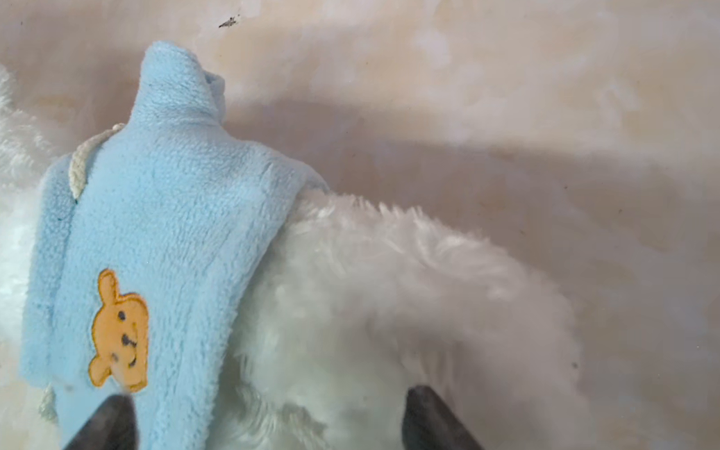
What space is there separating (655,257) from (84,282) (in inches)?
7.71

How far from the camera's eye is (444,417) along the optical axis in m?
0.09

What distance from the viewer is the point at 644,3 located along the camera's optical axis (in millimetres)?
214

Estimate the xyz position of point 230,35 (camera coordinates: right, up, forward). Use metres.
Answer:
(-0.086, 0.118, 0.288)

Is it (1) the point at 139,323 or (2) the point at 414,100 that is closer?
(1) the point at 139,323

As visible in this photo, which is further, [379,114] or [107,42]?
[107,42]

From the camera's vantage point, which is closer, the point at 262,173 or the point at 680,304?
the point at 262,173

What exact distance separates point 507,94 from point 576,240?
0.07m

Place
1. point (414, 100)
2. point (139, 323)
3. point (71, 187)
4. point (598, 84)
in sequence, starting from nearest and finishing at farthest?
point (139, 323) < point (71, 187) < point (598, 84) < point (414, 100)

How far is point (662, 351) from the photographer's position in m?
0.18

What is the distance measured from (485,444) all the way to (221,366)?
0.06 meters

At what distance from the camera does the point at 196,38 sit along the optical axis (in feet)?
0.98

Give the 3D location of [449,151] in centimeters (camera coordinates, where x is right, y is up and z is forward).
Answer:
(3.9, 3.3, 22.3)

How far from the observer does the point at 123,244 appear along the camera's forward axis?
13.5 cm

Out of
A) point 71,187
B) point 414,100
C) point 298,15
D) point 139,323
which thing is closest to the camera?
point 139,323

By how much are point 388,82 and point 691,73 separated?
4.66 inches

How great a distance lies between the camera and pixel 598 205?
200 mm

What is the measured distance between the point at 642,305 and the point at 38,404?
0.30m

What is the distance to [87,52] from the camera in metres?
0.34

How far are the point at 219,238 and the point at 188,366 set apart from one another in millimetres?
30

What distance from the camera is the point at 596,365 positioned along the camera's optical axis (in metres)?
0.19

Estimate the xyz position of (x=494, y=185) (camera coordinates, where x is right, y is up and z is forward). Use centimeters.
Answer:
(5.5, 1.8, 21.4)

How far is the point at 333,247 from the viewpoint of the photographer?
0.412 feet
